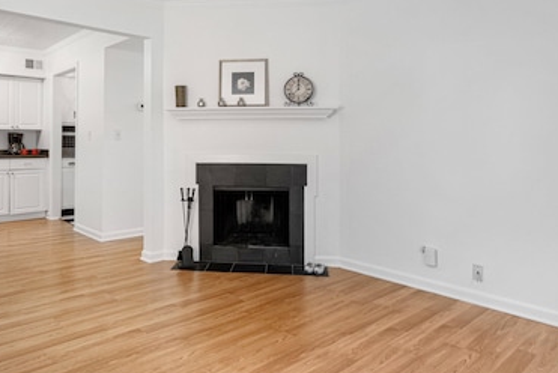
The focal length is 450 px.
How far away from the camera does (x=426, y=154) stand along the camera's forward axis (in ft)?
11.7

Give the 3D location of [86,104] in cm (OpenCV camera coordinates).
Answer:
(-241, -102, 528)

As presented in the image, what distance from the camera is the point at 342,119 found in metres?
4.06

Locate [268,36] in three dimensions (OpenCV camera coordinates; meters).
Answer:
(-0.11, -1.41, 4.05)

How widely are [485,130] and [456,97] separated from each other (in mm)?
320

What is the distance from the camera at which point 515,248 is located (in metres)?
3.21

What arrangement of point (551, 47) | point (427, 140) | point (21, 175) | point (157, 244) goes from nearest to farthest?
point (551, 47) < point (427, 140) < point (157, 244) < point (21, 175)

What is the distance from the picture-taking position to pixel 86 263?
4.13 m

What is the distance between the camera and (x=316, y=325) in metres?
2.92

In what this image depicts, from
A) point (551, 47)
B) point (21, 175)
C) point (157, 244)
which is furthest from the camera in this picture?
point (21, 175)

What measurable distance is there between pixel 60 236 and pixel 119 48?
7.63 ft

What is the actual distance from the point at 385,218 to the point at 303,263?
84 cm

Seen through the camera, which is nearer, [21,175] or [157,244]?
[157,244]

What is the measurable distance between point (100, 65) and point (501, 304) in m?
4.55

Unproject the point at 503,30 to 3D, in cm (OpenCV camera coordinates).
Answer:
(153, -108, 311)

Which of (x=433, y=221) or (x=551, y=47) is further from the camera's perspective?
(x=433, y=221)

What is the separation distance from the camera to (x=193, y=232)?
4258 millimetres

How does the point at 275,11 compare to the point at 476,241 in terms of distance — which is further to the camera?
the point at 275,11

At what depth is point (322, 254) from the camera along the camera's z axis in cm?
421

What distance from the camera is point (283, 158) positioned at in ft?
13.5

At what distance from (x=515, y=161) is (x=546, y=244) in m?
0.56

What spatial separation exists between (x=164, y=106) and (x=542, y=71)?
3055 millimetres

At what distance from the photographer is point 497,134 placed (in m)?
3.20
